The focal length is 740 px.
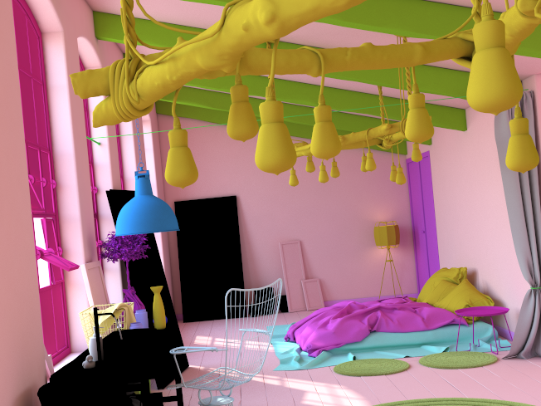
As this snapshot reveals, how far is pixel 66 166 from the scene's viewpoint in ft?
20.9

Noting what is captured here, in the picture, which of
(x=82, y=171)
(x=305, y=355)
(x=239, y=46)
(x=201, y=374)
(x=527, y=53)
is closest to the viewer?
(x=239, y=46)

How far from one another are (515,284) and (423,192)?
13.6 ft

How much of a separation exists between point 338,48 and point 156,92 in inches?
26.5

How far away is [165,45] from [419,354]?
4.52m

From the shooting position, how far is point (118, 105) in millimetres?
2313

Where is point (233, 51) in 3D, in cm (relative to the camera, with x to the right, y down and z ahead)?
(-9, -37, 184)

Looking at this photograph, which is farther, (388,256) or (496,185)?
(388,256)

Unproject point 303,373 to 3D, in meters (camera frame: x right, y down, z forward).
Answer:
(0.36, 1.87, 8.07)

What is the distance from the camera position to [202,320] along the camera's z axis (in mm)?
13063

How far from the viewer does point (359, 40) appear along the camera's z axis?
7441 millimetres

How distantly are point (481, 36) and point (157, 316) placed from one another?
5473 mm

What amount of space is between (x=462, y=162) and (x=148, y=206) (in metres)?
5.89

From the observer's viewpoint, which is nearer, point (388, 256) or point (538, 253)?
point (538, 253)

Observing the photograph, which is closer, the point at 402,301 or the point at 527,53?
the point at 527,53

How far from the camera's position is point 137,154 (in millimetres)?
10362

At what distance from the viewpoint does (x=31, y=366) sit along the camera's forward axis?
14.8 ft

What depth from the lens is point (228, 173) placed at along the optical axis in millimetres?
13600

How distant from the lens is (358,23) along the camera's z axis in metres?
5.95

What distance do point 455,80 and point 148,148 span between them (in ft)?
19.9

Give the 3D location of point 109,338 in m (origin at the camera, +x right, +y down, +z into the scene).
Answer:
(-1.16, 0.97, 5.20)

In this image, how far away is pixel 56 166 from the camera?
635cm

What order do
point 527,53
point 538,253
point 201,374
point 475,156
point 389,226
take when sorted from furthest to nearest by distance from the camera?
point 389,226 > point 475,156 > point 201,374 > point 538,253 > point 527,53
